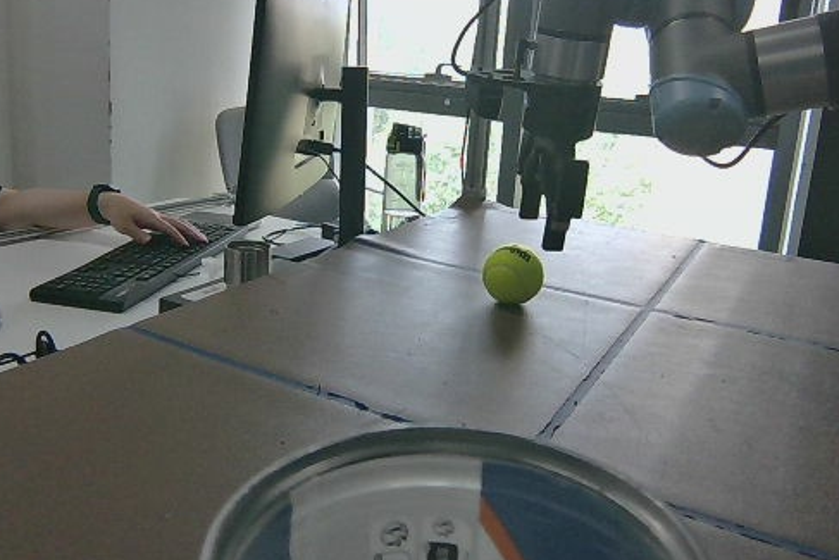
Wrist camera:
Query: i wonder if the tennis ball is wider than 0.15 metres
Result: No
Query: Estimate the true distance between the keyboard at pixel 123,276 and the tennis ball at pixel 514,267. (in m) Leave out the unit.
Result: 0.600
